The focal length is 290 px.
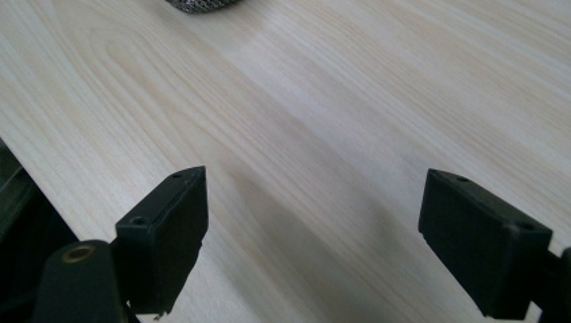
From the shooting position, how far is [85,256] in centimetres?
5.9

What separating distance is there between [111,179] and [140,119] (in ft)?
0.10

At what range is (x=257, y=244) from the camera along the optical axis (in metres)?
0.12

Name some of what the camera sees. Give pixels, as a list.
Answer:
- steel wool ball (204,4)

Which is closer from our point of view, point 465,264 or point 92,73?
point 465,264

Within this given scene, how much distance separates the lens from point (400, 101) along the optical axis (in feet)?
0.44

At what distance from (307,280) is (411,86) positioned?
0.320 feet

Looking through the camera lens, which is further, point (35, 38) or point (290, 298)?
point (35, 38)

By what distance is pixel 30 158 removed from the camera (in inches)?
5.55

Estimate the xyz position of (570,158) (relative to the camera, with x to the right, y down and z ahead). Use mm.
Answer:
(118, -1, 120)

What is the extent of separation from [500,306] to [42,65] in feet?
0.71

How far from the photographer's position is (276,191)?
0.13 m

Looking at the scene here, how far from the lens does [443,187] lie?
0.269 ft

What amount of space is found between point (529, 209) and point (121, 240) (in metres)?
0.14

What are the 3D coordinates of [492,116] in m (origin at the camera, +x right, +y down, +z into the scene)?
(0.091, -0.020, 0.128)

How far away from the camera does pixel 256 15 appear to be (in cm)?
15.4

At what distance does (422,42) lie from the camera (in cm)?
14.1

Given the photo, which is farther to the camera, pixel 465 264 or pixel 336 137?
pixel 336 137
